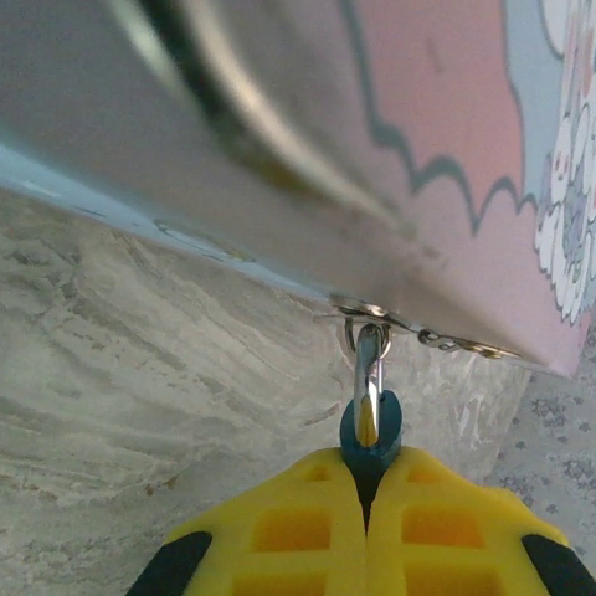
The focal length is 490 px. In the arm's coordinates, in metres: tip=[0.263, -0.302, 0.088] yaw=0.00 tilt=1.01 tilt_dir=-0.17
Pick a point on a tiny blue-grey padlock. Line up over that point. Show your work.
Tiny blue-grey padlock: at (352, 437)
Spot straight below the gripper: (126, 349)
Error right in the picture ≈ -0.003 m
Error up in the picture ≈ 0.016 m, ignoring height (the point only appears below the landing spot because of the viewpoint)
Picture right, in the arm's axes = (cos(yaw), sin(yaw)) = (cos(0.00), sin(0.00)) = (1.000, 0.000)
Picture up, in the arm's axes = (-sin(yaw), cos(yaw)) = (0.000, 1.000)
Move = error right × picture right + error up × picture up = -0.003 × (1.000, 0.000) + 0.016 × (0.000, 1.000) = (-0.003, 0.016) m
Goal = tip + move = (0.263, -0.302) + (-0.003, 0.016) = (0.260, -0.286) m
Distance to move = √((-0.003)² + 0.016²) = 0.016 m
Lined up to begin with (within 0.02 m)? 0.016 < 0.02, so yes
